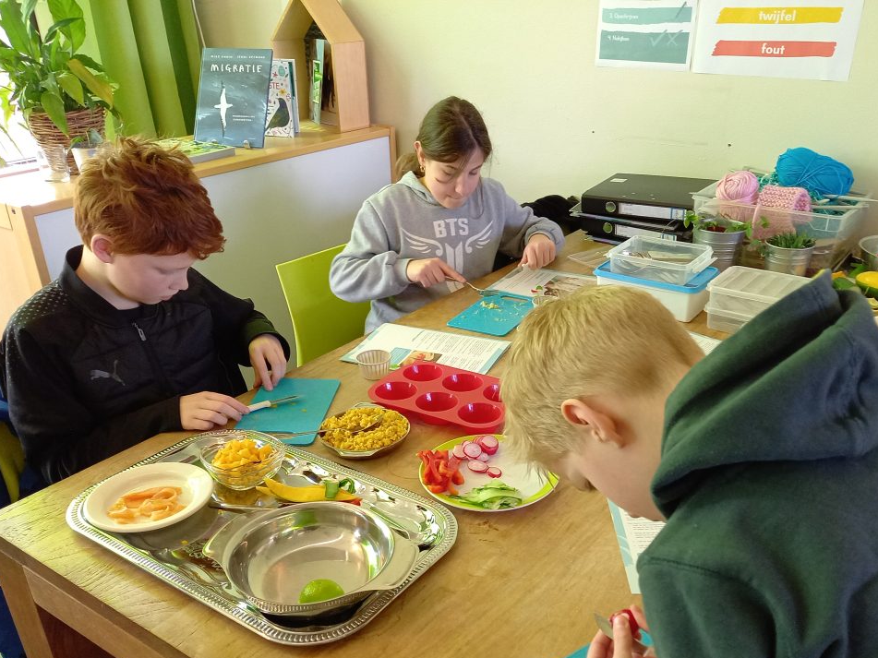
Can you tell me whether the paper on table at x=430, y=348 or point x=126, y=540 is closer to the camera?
Point x=126, y=540.

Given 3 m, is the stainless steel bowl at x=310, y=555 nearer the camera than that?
Yes.

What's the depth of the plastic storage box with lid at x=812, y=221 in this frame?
Around 2.02 m.

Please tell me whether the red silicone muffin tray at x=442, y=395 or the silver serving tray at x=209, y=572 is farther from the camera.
The red silicone muffin tray.

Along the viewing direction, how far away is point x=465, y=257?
Around 2.25 m.

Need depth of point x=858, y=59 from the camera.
Around 2.09 m.

